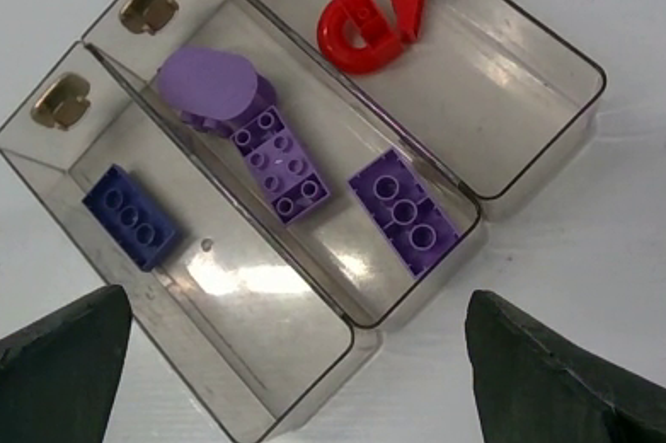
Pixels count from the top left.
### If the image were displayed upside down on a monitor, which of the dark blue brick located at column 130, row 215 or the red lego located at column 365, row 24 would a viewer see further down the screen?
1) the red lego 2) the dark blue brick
1

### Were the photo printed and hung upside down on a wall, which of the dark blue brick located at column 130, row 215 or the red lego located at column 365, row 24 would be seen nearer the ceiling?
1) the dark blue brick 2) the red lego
1

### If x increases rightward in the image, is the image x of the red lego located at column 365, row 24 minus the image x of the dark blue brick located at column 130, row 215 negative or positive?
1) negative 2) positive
2

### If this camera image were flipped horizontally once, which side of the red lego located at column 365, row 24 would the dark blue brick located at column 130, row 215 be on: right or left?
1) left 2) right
2

